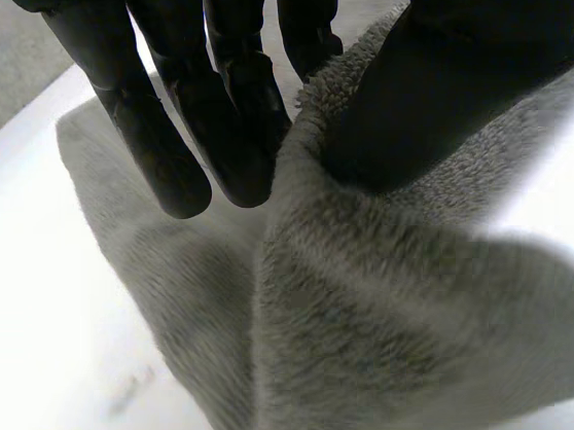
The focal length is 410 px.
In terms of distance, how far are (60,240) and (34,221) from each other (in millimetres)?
64

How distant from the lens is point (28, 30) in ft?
1.882

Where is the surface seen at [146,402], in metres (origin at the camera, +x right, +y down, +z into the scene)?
(-0.068, 0.091, 0.195)

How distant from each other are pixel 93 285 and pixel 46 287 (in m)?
0.049

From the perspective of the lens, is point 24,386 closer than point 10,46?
Yes

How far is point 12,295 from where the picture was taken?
0.297 m

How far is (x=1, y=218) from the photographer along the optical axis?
0.393 meters

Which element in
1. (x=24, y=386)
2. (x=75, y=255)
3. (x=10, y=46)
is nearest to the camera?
(x=24, y=386)

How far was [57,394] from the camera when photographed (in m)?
0.220

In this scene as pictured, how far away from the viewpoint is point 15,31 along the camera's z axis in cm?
56.6

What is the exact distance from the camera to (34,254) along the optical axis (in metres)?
0.318

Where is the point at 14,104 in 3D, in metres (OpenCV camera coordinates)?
(-0.401, -0.163, 0.594)

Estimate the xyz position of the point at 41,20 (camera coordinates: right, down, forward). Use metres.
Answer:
(-0.354, -0.282, 0.580)

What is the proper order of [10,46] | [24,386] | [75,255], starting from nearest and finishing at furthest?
[24,386] → [75,255] → [10,46]

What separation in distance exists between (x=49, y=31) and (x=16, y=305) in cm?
47.8

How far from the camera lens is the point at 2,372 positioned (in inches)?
9.81

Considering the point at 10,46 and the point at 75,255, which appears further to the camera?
the point at 10,46

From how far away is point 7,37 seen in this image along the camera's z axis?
0.562 meters

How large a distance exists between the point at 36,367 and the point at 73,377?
3.5 cm

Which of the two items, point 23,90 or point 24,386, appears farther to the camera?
point 23,90

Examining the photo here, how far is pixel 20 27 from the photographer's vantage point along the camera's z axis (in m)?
0.567

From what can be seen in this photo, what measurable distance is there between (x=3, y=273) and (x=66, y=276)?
89 mm

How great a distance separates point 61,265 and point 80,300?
1.95 inches
